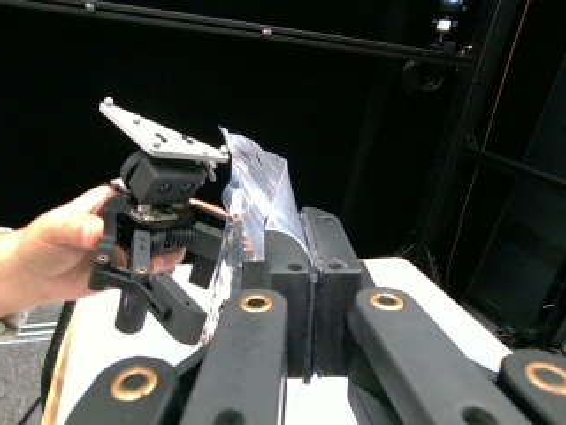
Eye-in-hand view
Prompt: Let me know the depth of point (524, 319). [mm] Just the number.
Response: 1568

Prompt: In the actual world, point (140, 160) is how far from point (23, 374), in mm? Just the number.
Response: 1285

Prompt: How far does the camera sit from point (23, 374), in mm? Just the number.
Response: 1165

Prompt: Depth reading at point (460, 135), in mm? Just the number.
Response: 1400

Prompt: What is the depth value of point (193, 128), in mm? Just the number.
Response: 1171

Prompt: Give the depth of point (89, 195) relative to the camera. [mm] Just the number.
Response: 265

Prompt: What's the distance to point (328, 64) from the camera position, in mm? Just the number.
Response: 1239

